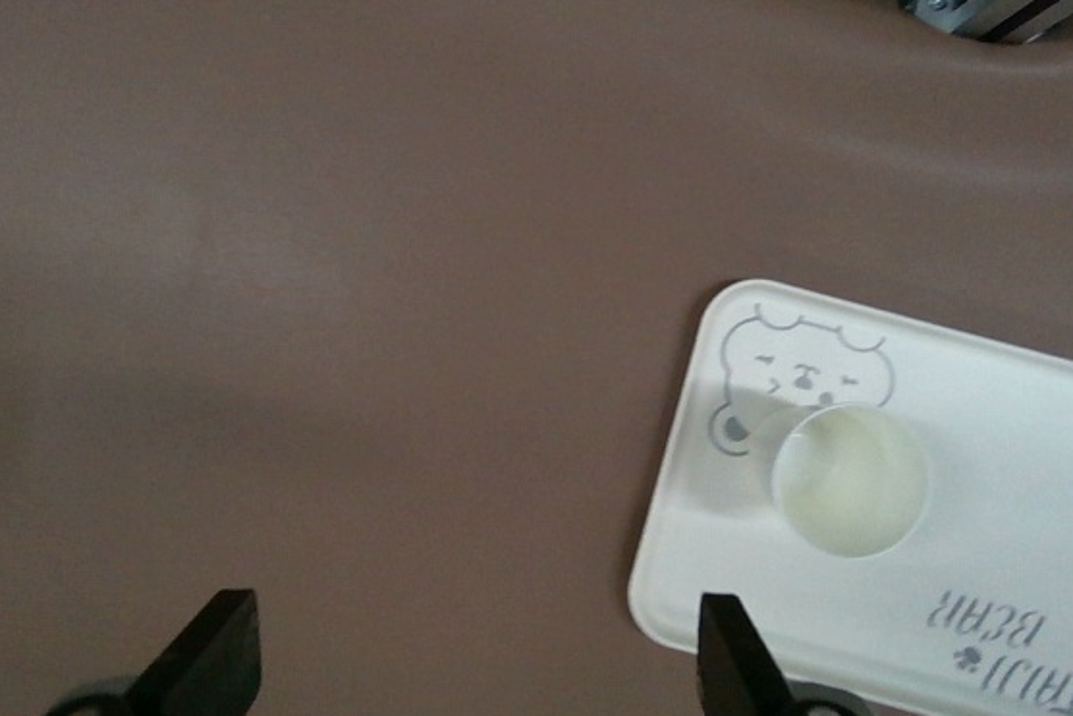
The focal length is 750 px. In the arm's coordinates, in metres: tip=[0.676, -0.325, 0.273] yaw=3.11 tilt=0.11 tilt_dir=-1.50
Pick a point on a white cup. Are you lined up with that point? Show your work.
White cup: at (842, 468)
Spot straight below the gripper: (515, 462)
Gap right in the picture ≈ 0.191 m
Gap up in the picture ≈ -0.005 m
Picture right, in the arm's axes = (cos(yaw), sin(yaw)) = (cos(3.11), sin(3.11)) = (-1.000, 0.032)
Picture up, in the arm's axes = (-sin(yaw), cos(yaw)) = (-0.032, -1.000)
Move = gap right × picture right + gap up × picture up = 0.191 × (-1.000, 0.032) + (-0.005) × (-0.032, -1.000) = (-0.191, 0.011) m
Target = tip + move = (0.676, -0.325) + (-0.191, 0.011) = (0.485, -0.314) m
Distance to move = √((-0.191)² + 0.011²) = 0.191 m
Lined up (within 0.02 m)? 0.191 ≥ 0.02, so no
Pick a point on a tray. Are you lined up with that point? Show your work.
Tray: at (996, 620)
Spot straight below the gripper: (515, 462)
Gap right in the picture ≈ 0.284 m
Gap up in the picture ≈ -0.098 m
Picture right, in the arm's axes = (cos(yaw), sin(yaw)) = (cos(3.11), sin(3.11)) = (-1.000, 0.032)
Picture up, in the arm's axes = (-sin(yaw), cos(yaw)) = (-0.032, -1.000)
Move = gap right × picture right + gap up × picture up = 0.284 × (-1.000, 0.032) + (-0.098) × (-0.032, -1.000) = (-0.281, 0.107) m
Target = tip + move = (0.676, -0.325) + (-0.281, 0.107) = (0.395, -0.218) m
Distance to move = √((-0.281)² + 0.107²) = 0.301 m
Lined up (within 0.02 m)? 0.301 ≥ 0.02, so no
